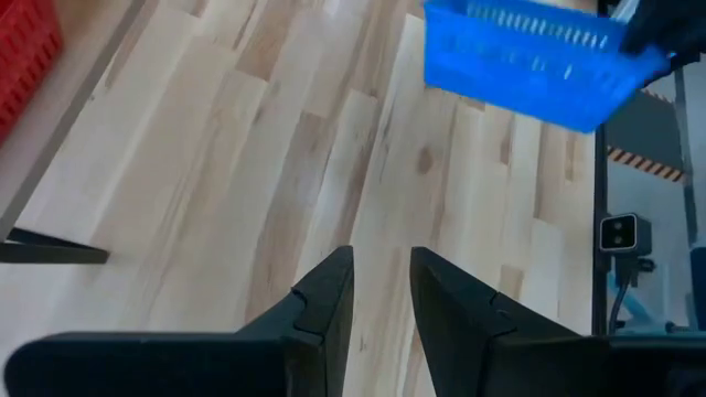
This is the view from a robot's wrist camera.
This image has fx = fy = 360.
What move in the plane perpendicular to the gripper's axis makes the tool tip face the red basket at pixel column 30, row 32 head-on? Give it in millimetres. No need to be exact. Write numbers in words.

one hundred sixty-four millimetres to the left, then seventy-three millimetres up

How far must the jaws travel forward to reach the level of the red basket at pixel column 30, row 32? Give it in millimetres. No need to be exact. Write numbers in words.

eighty-seven millimetres

